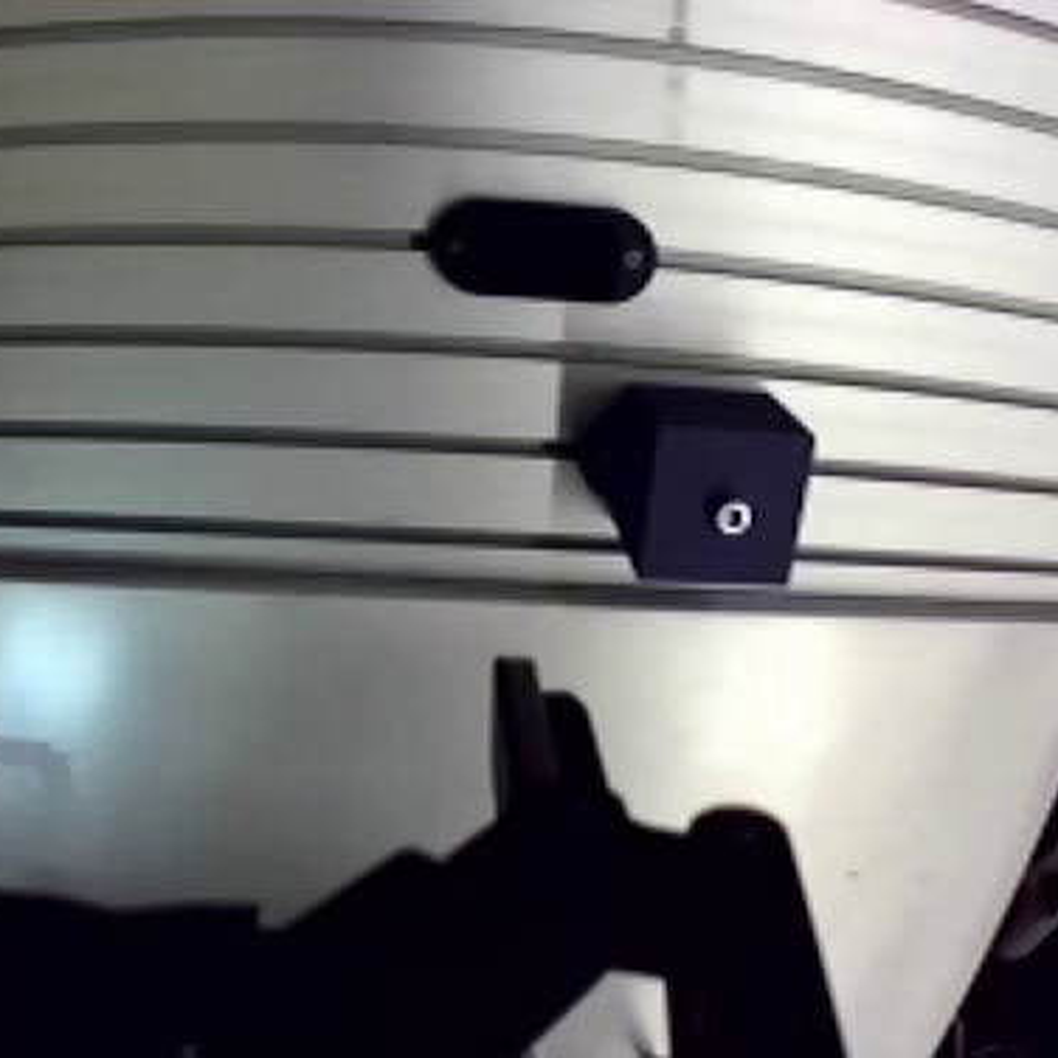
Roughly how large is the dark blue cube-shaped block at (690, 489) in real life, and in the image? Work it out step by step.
True size ≈ 9.1 cm
Opposite edges: (684, 581), (698, 390)
Size in pixels = √((698 - 684)² + (581 - 390)²) = 192 px
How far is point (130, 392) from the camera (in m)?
0.518
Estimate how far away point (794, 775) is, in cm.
60.7
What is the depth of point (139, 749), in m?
0.597
